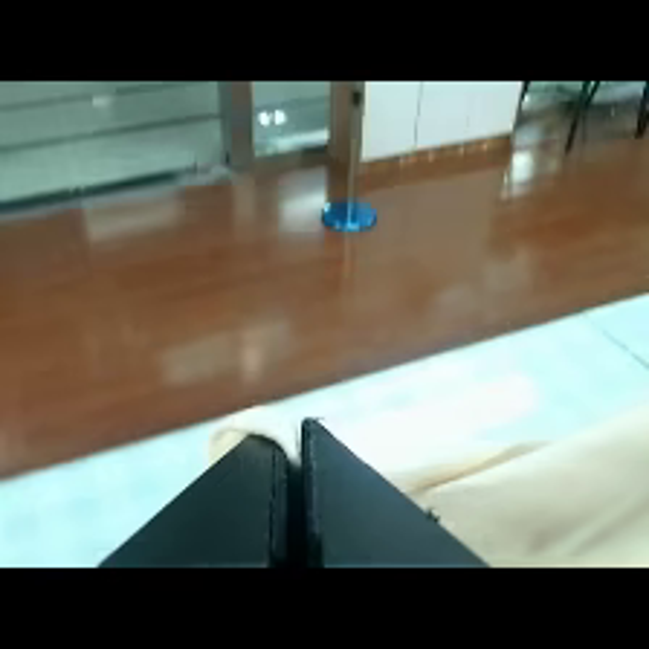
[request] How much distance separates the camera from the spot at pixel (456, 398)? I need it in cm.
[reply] 101.6 centimetres.
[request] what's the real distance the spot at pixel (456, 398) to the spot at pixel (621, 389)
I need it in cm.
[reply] 25.1 centimetres.
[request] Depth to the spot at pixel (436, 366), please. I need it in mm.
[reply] 1069 millimetres.
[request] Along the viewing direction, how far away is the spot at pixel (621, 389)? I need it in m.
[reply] 1.034 metres.
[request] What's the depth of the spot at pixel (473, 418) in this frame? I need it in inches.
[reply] 38.8 inches.
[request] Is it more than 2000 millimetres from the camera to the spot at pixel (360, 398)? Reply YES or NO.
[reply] NO.
